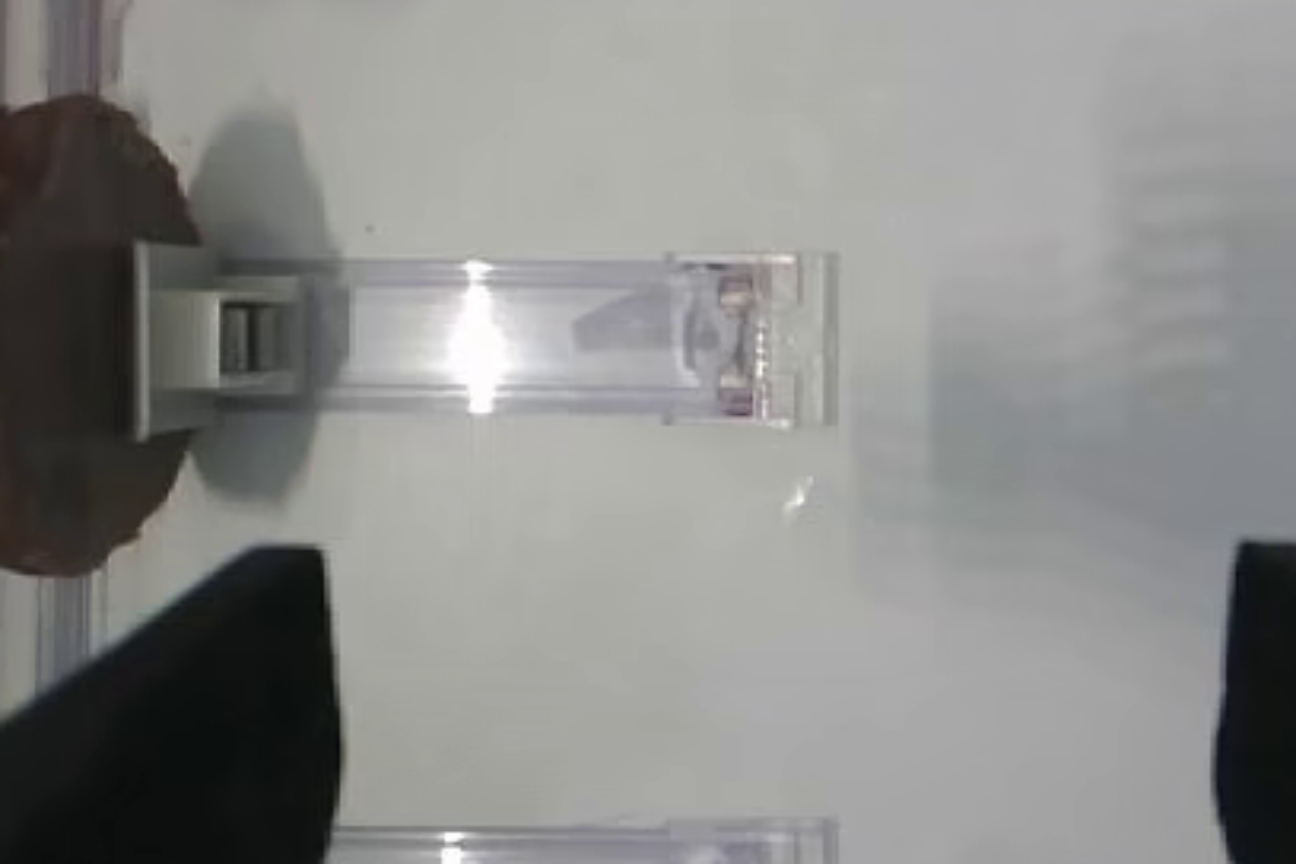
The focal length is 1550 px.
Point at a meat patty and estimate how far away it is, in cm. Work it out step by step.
Location: (20, 233)
Endpoints: (50, 103), (50, 573)
Apparent span = 573 - 103 = 470 px
Actual span ~ 8.5 cm
Distance from the camera = focal length * actual span / apparent span = 1550 * 8.5 / 470 = 28.0 cm
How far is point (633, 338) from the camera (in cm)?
34.6
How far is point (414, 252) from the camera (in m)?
0.349
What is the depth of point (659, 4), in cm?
34.7
